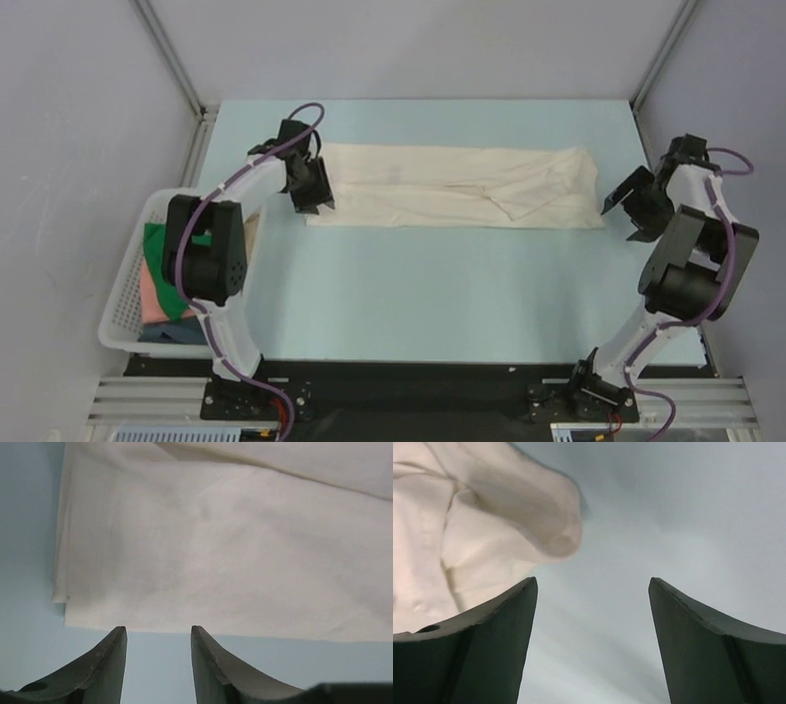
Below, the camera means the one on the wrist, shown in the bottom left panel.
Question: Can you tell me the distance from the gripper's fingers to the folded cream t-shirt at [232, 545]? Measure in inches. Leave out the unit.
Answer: 2.8

